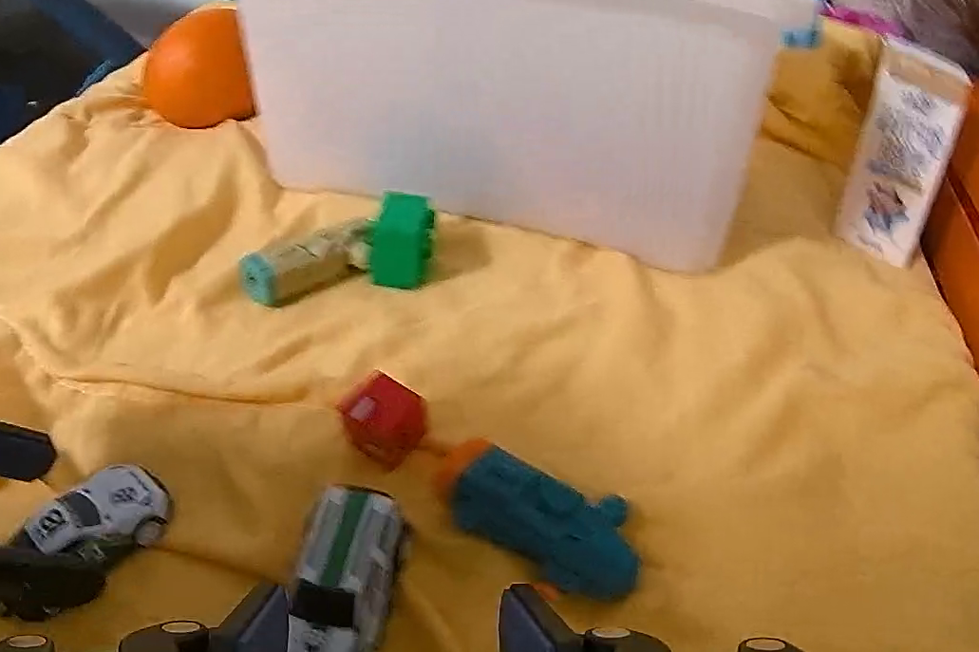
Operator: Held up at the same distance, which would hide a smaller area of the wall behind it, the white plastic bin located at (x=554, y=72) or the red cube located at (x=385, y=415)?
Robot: the red cube
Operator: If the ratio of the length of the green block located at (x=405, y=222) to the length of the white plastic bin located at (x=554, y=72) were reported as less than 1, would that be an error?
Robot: no
